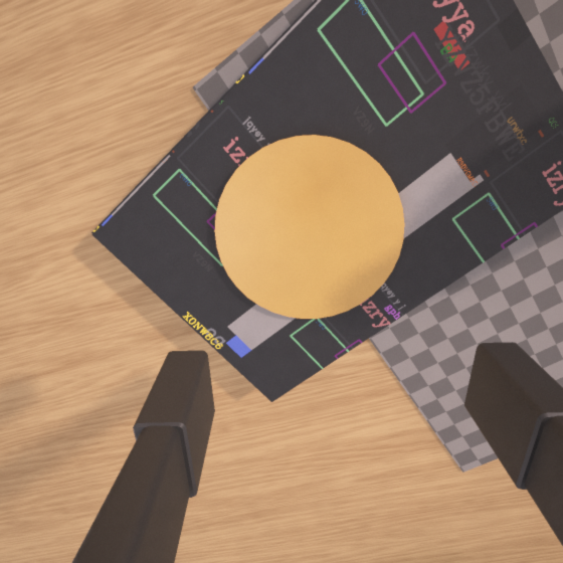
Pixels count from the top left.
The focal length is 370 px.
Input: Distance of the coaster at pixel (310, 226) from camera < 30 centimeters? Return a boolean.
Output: true
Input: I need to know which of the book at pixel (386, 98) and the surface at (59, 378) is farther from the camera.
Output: the surface at (59, 378)
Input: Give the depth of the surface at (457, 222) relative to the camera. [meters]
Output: 0.171 meters
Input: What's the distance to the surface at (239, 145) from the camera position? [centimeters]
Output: 16.2 centimeters
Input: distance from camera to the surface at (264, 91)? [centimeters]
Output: 15.3 centimeters
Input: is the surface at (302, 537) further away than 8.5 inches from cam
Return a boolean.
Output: true
